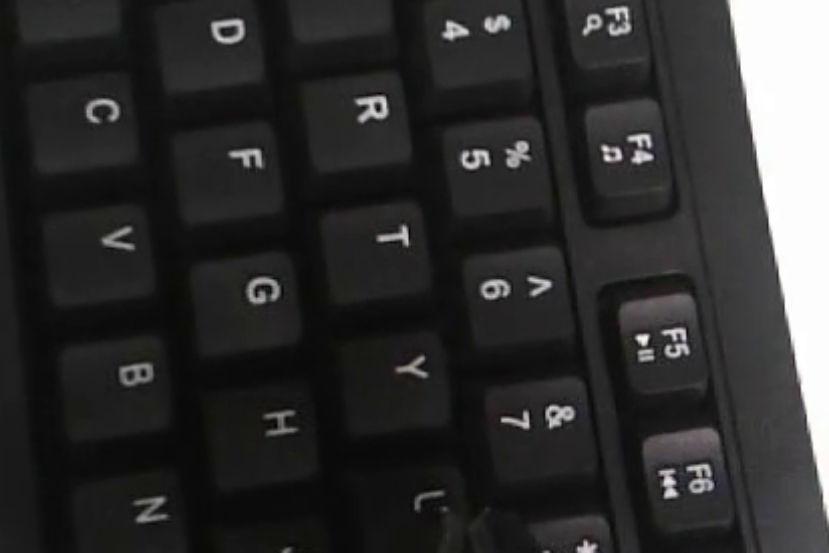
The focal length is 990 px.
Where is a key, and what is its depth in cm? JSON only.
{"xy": [115, 383], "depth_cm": 13.4}
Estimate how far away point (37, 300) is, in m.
0.137
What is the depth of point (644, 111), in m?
0.140
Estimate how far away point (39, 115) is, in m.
0.138
